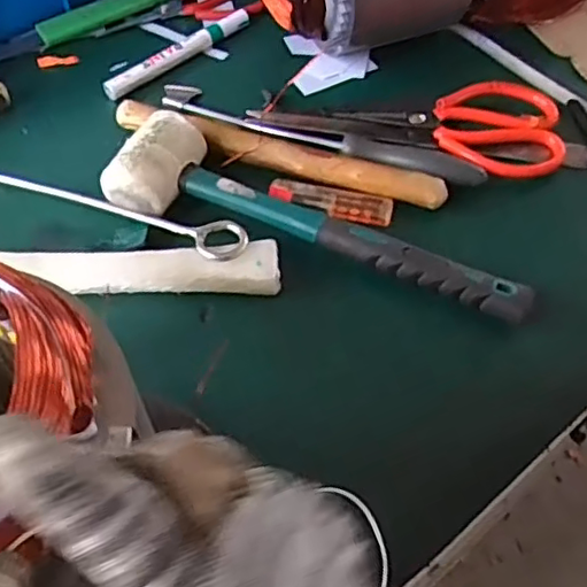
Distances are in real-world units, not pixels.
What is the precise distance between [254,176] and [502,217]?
0.181 meters

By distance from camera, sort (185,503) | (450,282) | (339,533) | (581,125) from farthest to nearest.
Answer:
(581,125) > (450,282) > (339,533) > (185,503)

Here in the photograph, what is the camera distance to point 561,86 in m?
0.551

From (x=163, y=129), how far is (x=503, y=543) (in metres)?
0.859

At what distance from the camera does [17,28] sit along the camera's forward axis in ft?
1.922

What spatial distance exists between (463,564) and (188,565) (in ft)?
3.178

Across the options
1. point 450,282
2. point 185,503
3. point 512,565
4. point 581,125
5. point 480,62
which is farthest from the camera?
point 512,565

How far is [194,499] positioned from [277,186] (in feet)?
1.069

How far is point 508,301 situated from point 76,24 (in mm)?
432

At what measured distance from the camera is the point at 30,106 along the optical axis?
0.549m

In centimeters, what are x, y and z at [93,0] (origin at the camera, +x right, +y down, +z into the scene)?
(-17.5, -25.7, 61.2)

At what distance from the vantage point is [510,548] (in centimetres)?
105.3

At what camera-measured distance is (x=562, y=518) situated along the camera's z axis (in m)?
1.079

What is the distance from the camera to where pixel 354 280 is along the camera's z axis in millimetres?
447

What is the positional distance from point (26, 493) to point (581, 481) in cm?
108.9

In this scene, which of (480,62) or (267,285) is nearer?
(267,285)

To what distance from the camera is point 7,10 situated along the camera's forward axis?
1.872ft

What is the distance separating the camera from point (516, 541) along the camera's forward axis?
1.057 meters

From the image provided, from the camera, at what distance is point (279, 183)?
493mm

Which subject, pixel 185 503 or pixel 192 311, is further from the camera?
pixel 192 311

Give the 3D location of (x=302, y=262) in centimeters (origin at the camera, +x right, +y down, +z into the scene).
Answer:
(0.6, -2.0, 45.1)

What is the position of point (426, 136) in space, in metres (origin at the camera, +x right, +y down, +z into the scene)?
(0.097, -0.115, 0.505)

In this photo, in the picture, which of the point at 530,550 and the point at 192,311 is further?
the point at 530,550
